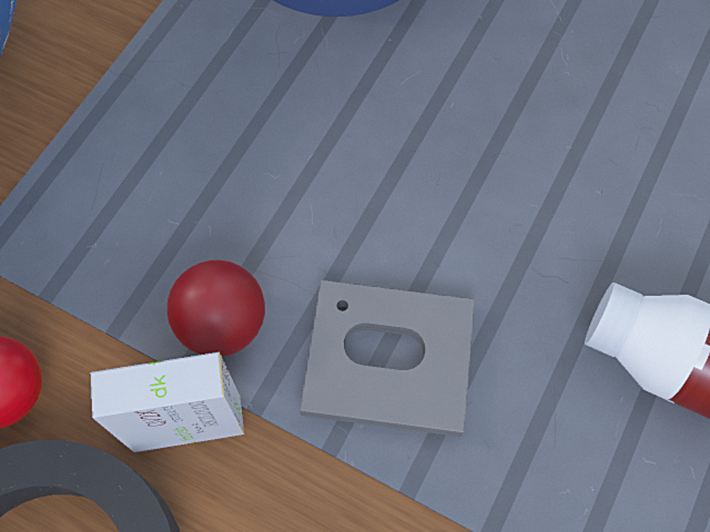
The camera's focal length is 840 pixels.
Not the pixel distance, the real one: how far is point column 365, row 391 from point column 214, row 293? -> 8 centimeters.
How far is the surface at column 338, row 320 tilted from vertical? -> 90 degrees.
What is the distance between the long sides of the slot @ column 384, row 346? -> 2 centimeters.
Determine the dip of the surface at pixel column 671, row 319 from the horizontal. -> 26 degrees.
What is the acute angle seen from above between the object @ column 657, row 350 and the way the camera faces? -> 65 degrees.
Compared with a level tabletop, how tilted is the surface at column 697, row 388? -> 58 degrees.
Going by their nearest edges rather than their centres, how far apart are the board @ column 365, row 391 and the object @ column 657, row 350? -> 5 centimeters.
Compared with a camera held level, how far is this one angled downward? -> 67 degrees.
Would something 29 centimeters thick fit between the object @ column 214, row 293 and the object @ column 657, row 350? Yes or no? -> No.
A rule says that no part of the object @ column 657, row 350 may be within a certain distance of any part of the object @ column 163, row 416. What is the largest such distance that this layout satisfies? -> 15 centimeters.
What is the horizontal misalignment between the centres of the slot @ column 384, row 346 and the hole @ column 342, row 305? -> 3 centimeters.
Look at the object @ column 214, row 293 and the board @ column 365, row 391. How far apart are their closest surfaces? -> 2 centimeters.
